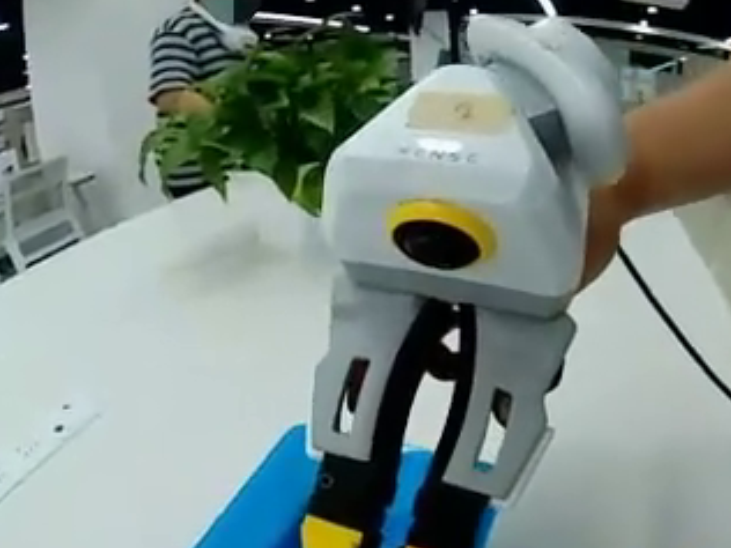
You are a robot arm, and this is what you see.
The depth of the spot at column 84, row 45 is 2.6 meters.
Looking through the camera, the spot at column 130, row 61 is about 2.6 meters away.
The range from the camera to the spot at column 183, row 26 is 1.3 meters.
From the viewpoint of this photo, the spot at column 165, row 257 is 0.8 meters away.
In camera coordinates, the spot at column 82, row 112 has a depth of 2.7 meters.
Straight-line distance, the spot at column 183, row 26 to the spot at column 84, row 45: 1.9 meters.
